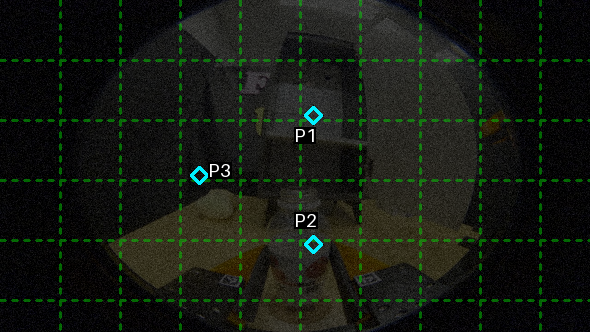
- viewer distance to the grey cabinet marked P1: 13 in
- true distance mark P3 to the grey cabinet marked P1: 21 in
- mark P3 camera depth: 22 in
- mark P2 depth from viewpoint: 4 in
